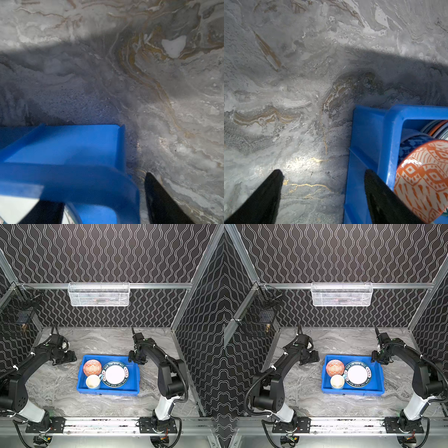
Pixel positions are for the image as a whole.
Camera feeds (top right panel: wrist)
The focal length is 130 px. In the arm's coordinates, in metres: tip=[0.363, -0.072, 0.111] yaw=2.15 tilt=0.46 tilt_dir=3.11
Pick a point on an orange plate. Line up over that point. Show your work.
Orange plate: at (438, 127)
Spot straight below the gripper: (304, 134)
Offset right in the image ≈ 0.219 m
Offset up in the image ≈ 0.005 m
Image right, in the arm's axes = (cos(yaw), sin(yaw)) = (cos(2.15), sin(2.15)) = (-0.547, 0.837)
Image up, in the arm's axes = (-sin(yaw), cos(yaw)) = (-0.837, -0.547)
Move = offset right · image right + offset up · image up = 0.219 · (-0.547, 0.837) + 0.005 · (-0.837, -0.547) = (-0.124, 0.181) m
Target = tip + move = (0.363, -0.072) + (-0.124, 0.181) = (0.239, 0.109) m
Length of the move = √((-0.124)² + 0.181²) = 0.219 m
Lined up to begin with (within 0.02 m)? 0.219 ≥ 0.02, so no
